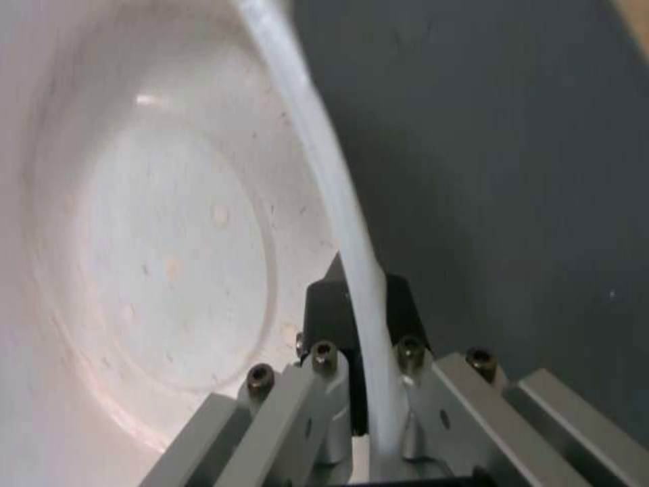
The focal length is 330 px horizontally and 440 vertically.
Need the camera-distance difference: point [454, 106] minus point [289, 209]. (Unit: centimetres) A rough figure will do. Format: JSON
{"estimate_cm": 3}
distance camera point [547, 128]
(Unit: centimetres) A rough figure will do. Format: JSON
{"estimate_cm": 17}
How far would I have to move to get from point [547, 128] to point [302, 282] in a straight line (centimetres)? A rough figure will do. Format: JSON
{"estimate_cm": 14}
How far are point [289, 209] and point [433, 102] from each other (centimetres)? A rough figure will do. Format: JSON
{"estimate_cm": 10}
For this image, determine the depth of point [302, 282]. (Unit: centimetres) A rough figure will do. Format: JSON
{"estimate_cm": 16}
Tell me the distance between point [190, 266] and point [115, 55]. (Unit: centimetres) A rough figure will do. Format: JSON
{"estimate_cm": 8}
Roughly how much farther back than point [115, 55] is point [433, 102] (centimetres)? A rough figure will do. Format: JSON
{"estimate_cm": 4}
